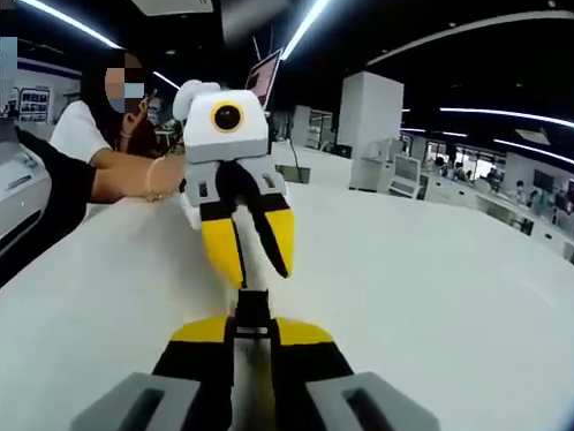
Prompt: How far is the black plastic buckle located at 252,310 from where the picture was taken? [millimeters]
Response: 126 millimeters.

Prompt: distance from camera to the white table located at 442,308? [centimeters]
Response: 17.8 centimeters.

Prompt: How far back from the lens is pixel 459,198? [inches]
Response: 90.5 inches.

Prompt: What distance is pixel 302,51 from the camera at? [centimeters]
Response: 415.1 centimeters.

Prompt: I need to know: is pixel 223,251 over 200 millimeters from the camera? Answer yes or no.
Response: No.

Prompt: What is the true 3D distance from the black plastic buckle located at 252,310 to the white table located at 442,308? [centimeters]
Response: 17.3 centimeters.

